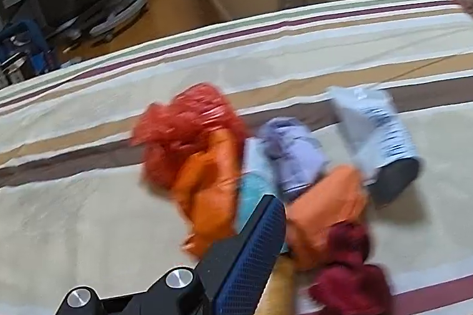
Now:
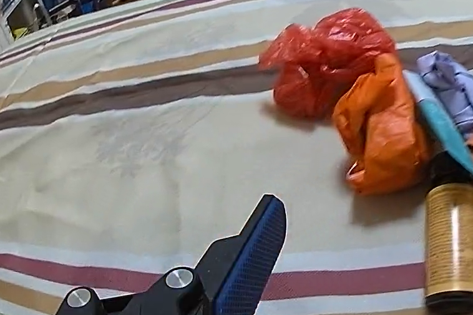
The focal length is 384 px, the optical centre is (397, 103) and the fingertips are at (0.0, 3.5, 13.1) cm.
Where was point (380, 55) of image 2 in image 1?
[217, 130]
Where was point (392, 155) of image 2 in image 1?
[211, 229]
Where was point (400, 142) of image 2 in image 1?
[217, 217]
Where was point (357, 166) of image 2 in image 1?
[191, 237]
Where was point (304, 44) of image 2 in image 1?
[159, 123]
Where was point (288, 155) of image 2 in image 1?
[154, 223]
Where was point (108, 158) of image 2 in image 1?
[30, 226]
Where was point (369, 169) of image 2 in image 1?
[197, 241]
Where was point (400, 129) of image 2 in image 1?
[218, 205]
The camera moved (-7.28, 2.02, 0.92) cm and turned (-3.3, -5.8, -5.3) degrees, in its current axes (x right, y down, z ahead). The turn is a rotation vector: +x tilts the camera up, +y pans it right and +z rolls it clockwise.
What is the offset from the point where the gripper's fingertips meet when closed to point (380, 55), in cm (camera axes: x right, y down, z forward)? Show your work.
In image 1: (217, 130)
Lens distortion: too large to triangulate
Depth ≈ 19.5 cm
Right of the camera = (x - centre x) × depth / focal length = (380 - 397) × 19.5 / 384 = -0.9 cm
Down from the camera = (y - centre y) × depth / focal length = (55 - 103) × 19.5 / 384 = -2.4 cm
From the fingertips = (right, down, depth) - fingertips = (-0.9, -2.4, 19.5) - (0.0, 3.5, 13.1) = (-0.9, -5.9, 6.4) cm
Between the fingers? no
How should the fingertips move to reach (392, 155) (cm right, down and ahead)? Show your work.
In image 1: (211, 229)
Lens distortion: too large to triangulate
Depth ≈ 16.0 cm
Right of the camera = (x - centre x) × depth / focal length = (392 - 397) × 16.0 / 384 = -0.2 cm
Down from the camera = (y - centre y) × depth / focal length = (155 - 103) × 16.0 / 384 = 2.2 cm
From the fingertips = (right, down, depth) - fingertips = (-0.2, 2.2, 16.0) - (0.0, 3.5, 13.1) = (-0.2, -1.3, 2.9) cm
Between the fingers? no
